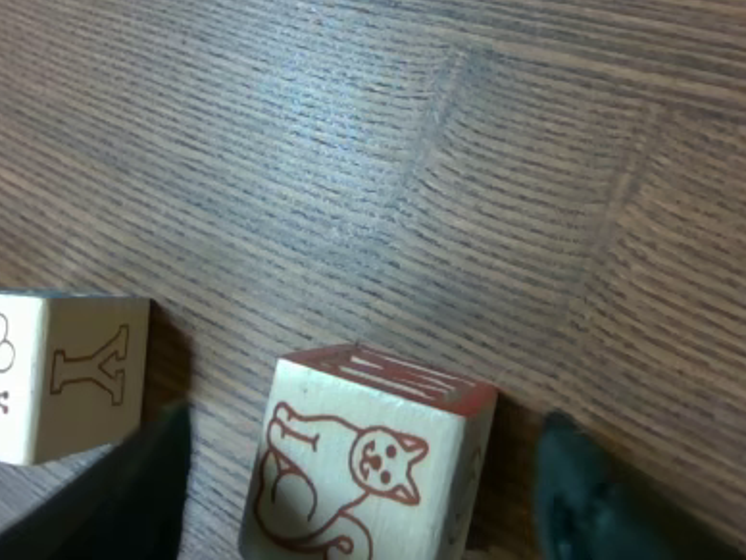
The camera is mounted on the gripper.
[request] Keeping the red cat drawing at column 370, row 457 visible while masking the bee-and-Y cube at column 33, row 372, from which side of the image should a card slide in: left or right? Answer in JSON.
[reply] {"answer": "left"}
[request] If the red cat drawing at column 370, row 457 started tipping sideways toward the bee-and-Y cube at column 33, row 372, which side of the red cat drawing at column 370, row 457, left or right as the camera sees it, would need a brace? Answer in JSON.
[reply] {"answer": "left"}
